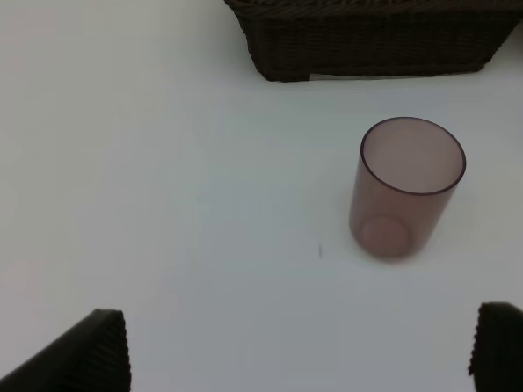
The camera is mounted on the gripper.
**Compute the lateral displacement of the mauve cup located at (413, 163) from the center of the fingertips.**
0.091 meters right or so.

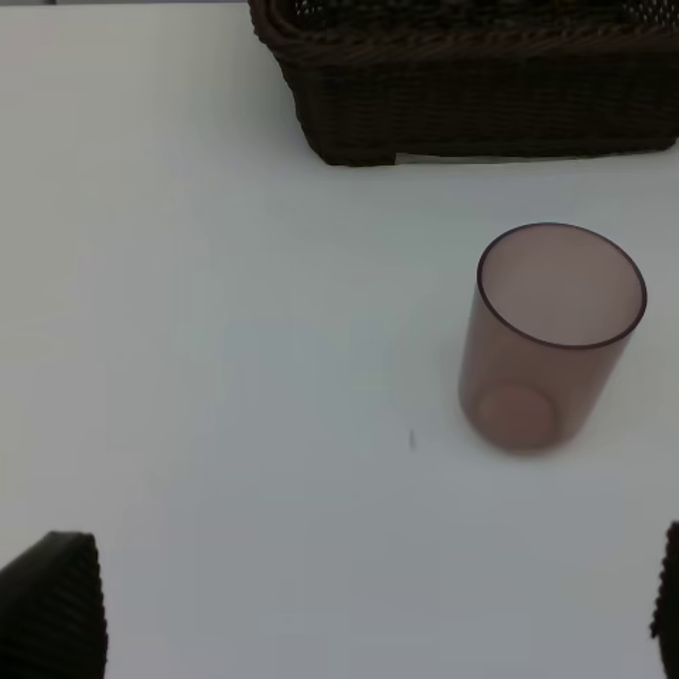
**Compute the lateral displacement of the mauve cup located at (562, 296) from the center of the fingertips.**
0.091 meters right or so.

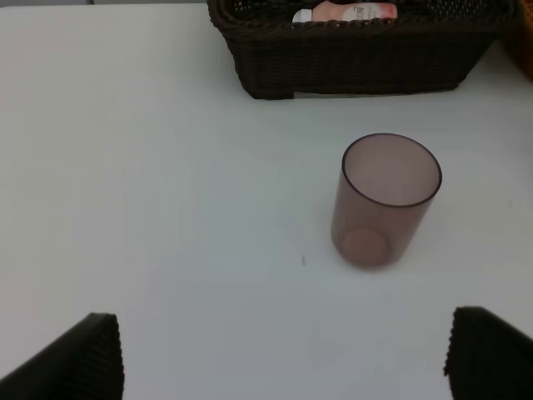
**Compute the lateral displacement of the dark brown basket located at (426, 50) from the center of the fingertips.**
0.148 meters right or so.

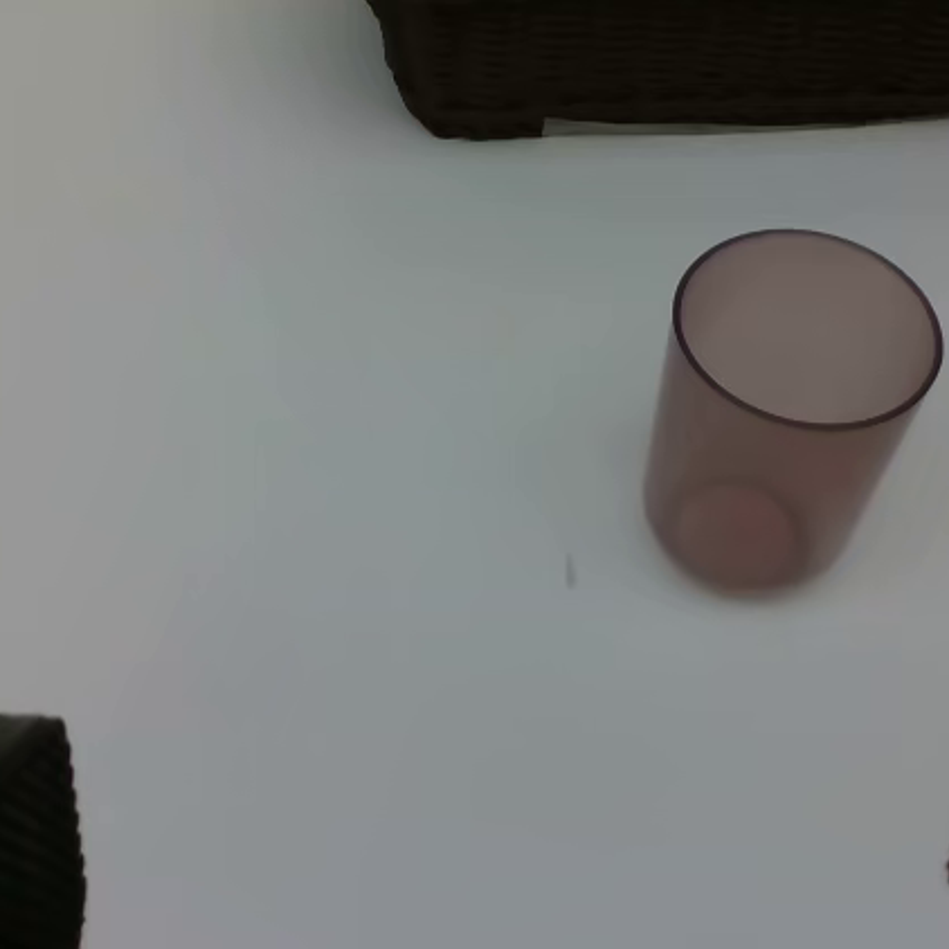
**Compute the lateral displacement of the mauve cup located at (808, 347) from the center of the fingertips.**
0.092 meters right or so.

